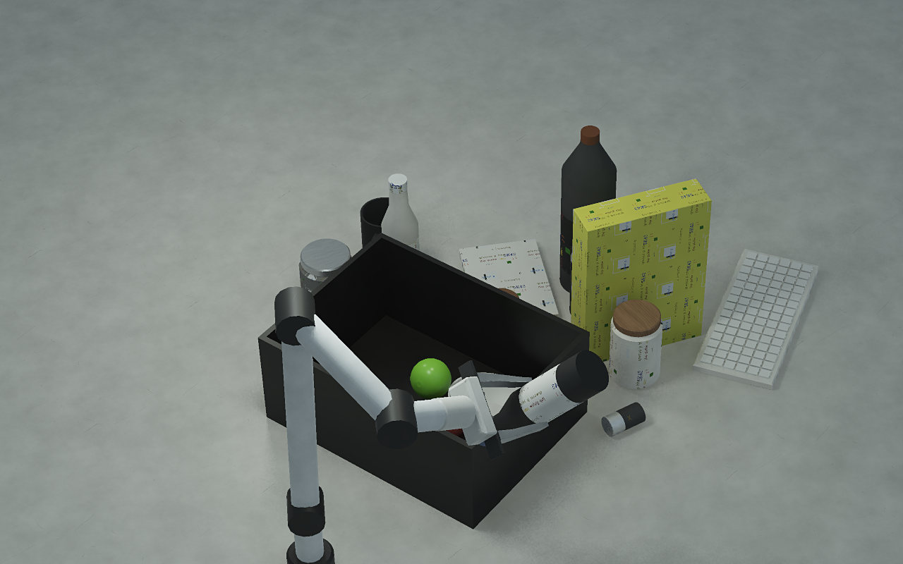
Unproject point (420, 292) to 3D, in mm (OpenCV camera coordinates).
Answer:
(-50, 17, 3417)

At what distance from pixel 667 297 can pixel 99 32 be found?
136.6 centimetres

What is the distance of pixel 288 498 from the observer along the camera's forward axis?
9.923 feet

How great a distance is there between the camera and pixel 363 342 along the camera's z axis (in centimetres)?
346.1

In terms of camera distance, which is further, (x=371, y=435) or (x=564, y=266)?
(x=564, y=266)

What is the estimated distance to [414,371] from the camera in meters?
3.278

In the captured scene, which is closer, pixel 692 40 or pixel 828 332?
pixel 828 332

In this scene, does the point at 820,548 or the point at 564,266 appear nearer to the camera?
the point at 820,548

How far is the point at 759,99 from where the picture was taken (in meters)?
3.928

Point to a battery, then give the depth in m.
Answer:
(623, 419), 3.282 m

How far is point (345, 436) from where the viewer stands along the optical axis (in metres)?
3.234

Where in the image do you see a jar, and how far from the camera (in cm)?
[635, 344], 330.0 cm

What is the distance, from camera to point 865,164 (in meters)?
3.781

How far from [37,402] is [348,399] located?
0.543m

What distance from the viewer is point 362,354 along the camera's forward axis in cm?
343.9

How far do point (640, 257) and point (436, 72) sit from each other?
2.814 feet

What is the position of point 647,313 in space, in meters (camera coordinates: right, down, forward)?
(0.304, 0.049, 3.315)

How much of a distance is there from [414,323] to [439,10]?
0.914 meters

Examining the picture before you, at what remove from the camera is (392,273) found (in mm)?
3432
